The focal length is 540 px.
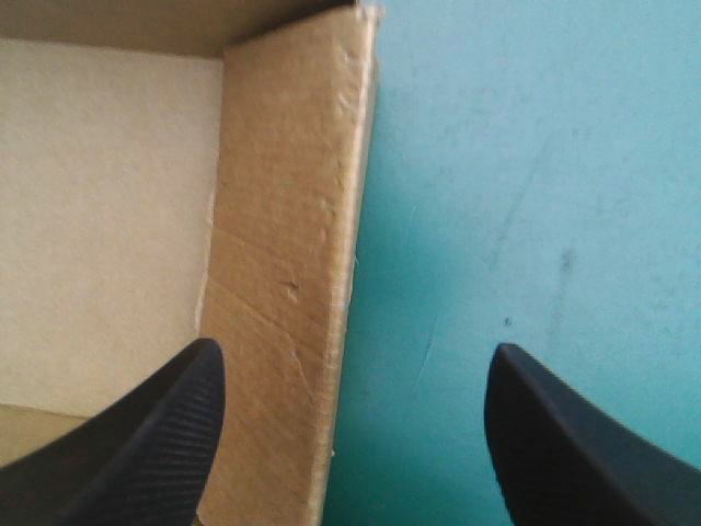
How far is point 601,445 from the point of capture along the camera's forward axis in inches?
3.14

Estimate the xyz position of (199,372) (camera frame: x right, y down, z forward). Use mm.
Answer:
(-28, 26, 103)

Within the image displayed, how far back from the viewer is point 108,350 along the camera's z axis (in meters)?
0.256

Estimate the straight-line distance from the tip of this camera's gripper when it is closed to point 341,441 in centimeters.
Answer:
14.5

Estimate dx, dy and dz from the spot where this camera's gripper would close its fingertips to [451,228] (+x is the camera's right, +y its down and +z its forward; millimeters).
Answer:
(45, -36, 120)

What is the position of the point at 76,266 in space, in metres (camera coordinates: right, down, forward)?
(-0.127, 0.014, 0.255)

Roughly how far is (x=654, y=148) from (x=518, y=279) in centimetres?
8.0

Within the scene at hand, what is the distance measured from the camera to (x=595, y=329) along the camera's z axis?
241 millimetres

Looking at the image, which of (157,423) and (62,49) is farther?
(62,49)

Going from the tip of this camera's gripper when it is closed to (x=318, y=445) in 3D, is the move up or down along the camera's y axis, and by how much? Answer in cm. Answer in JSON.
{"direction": "down", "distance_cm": 2.4}

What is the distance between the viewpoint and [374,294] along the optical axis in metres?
0.247

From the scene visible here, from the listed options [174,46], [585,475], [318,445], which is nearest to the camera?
[585,475]

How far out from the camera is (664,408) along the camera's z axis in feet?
0.795

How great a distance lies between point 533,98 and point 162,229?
0.579ft

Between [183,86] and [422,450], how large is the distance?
7.82 inches

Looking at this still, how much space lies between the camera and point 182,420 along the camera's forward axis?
0.095 metres

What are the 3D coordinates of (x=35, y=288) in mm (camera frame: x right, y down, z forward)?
(-147, 24, 256)

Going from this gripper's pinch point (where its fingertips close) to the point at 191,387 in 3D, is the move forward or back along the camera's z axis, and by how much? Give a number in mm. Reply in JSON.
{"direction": "back", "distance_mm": 24}

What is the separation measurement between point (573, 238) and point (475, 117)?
0.224ft

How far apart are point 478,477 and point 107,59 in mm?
252

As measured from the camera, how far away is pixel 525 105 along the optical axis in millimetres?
237

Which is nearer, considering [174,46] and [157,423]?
[157,423]

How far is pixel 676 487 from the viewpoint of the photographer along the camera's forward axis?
0.069 m

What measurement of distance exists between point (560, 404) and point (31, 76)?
0.839ft

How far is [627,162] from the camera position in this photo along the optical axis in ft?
0.774

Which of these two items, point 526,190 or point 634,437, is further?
point 526,190

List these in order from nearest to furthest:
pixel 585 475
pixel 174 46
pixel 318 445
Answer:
pixel 585 475 < pixel 318 445 < pixel 174 46
